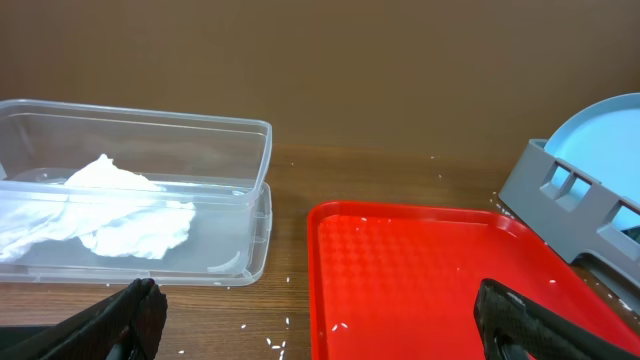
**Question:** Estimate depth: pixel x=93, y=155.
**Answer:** I'd say 425 millimetres.

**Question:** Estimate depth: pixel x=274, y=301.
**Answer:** I'd say 303 millimetres.

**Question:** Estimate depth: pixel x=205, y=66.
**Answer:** I'd say 534 millimetres.

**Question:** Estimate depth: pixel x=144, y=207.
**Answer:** I'd say 343 millimetres.

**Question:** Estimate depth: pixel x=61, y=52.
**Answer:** I'd say 499 millimetres.

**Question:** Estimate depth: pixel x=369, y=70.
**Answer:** I'd say 567 millimetres.

